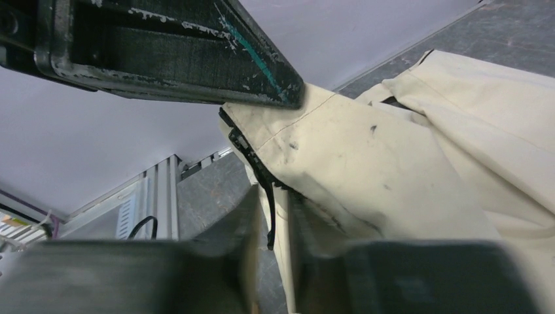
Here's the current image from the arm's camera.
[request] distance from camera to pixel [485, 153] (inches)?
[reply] 11.7 in
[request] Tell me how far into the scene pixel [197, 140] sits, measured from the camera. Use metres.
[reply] 0.593 m
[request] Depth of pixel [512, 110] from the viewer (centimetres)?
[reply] 31.2 cm
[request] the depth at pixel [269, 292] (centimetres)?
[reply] 32.9 cm
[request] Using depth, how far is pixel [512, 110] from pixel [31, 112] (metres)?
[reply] 0.689 m
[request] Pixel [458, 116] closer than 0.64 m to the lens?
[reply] yep
